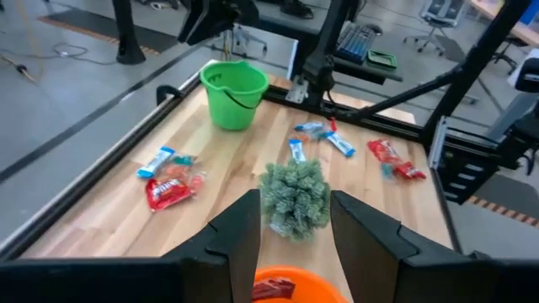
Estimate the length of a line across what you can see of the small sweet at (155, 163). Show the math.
True size ≈ 9.5 cm
Edges: (141, 178), (171, 148)
Apparent size = √((171 - 141)² + (178 - 148)²) = 42 px
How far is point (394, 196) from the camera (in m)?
0.64
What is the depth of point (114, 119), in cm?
197.2
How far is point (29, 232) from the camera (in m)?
0.43
